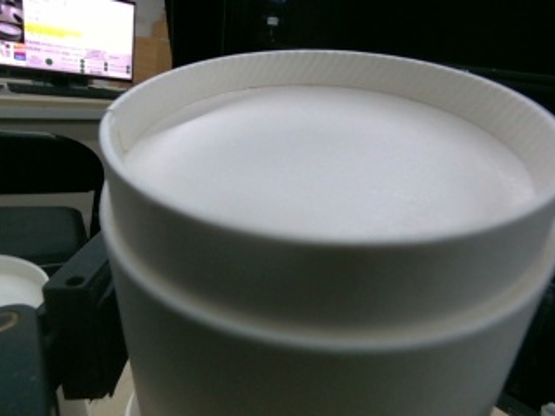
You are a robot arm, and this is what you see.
What's the distance to the lit monitor at x=54, y=33 from the camera position, in m? Just the number.
1.53

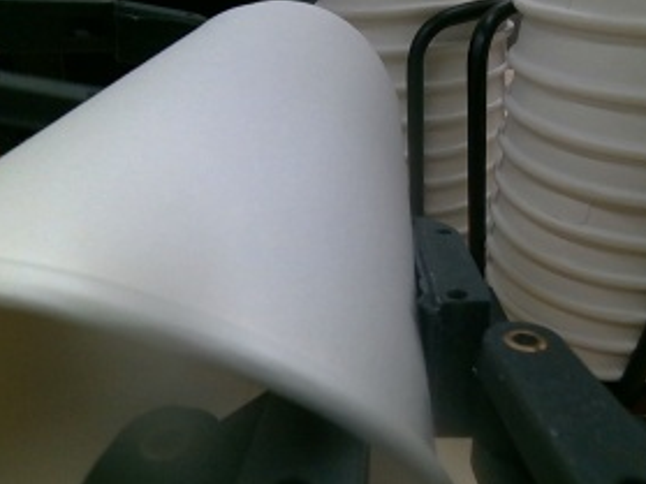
What's the distance to the single white cup at x=191, y=239 from the camera position, in m? Just the number.
0.06

